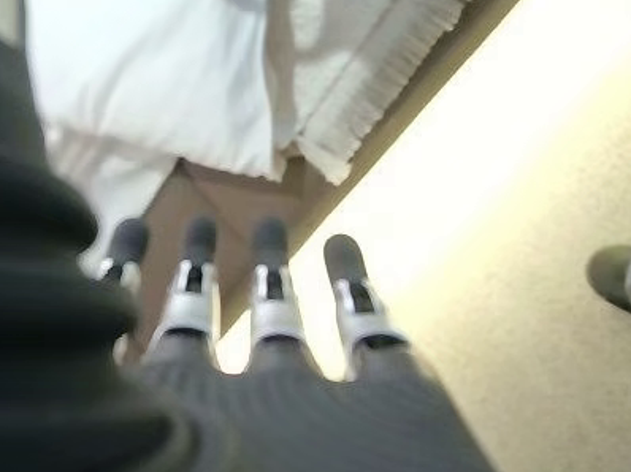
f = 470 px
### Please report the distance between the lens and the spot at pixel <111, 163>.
0.565 m

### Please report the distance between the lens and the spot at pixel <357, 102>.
0.498 m

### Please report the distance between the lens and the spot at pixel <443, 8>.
0.486 m

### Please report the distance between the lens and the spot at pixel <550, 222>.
0.637 m

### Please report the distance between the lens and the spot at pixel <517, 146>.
0.658 m

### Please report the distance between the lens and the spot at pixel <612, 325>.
0.604 m

